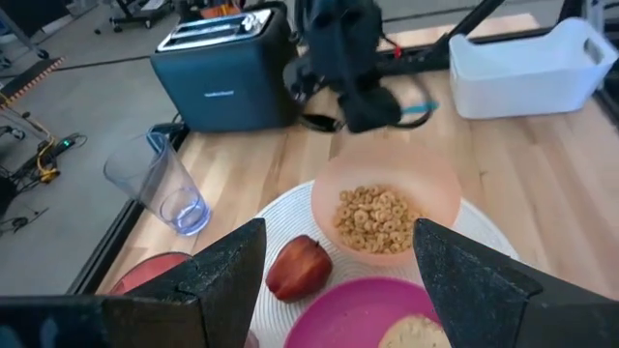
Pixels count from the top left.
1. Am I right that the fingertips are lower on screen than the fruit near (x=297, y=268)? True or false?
false
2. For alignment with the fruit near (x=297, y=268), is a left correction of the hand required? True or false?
true
